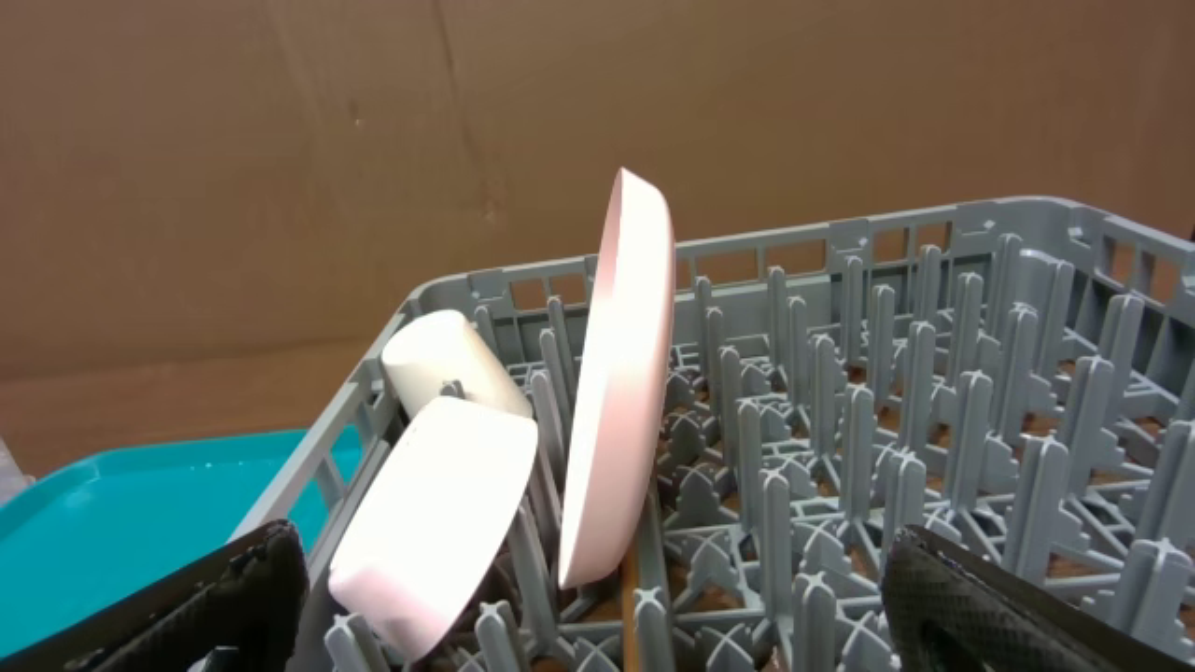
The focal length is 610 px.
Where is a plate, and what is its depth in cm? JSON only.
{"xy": [628, 335], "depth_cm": 20.1}
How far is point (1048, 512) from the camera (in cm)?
24.2
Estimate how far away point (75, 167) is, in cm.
60.4
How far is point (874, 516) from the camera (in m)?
0.306
